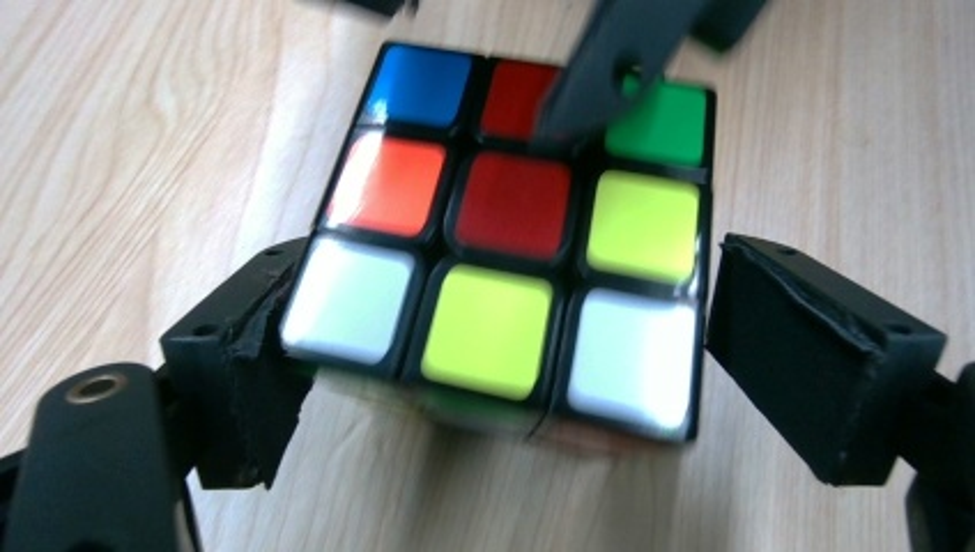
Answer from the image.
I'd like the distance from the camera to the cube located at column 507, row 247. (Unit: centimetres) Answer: 6.3
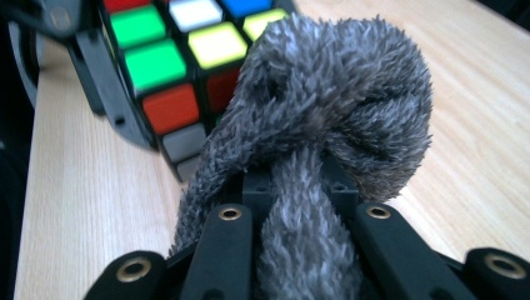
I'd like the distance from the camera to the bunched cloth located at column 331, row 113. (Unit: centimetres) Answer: 7.2
